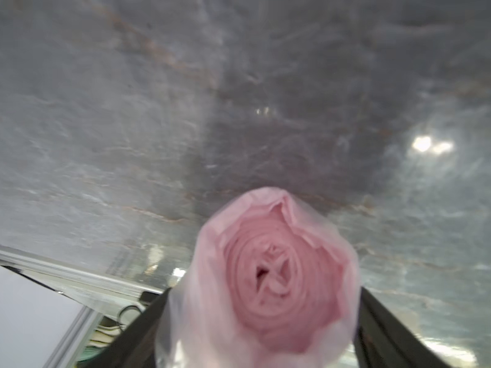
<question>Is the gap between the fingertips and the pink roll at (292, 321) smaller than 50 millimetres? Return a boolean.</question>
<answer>true</answer>
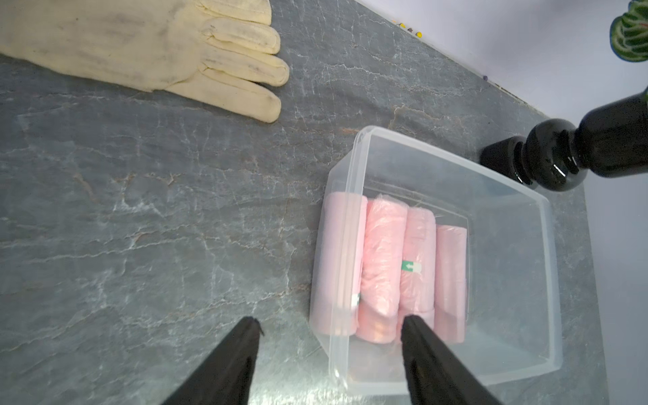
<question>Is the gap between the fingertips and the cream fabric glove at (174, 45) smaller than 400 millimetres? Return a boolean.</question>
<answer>true</answer>
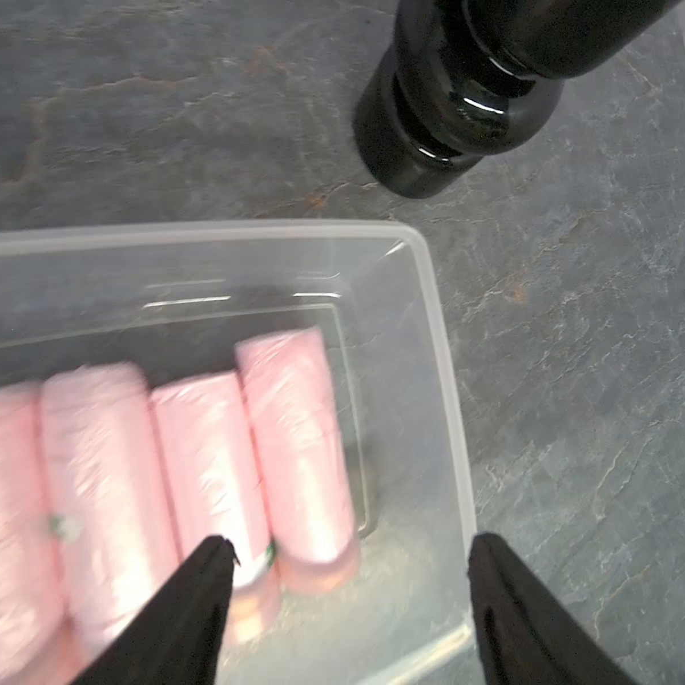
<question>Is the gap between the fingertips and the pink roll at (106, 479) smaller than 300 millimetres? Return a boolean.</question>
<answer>true</answer>
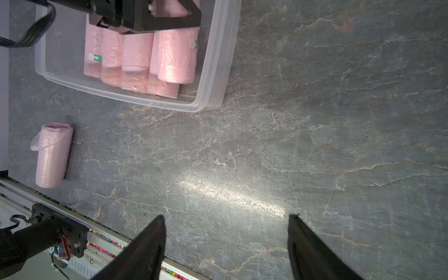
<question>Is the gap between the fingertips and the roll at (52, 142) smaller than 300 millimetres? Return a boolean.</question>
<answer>false</answer>
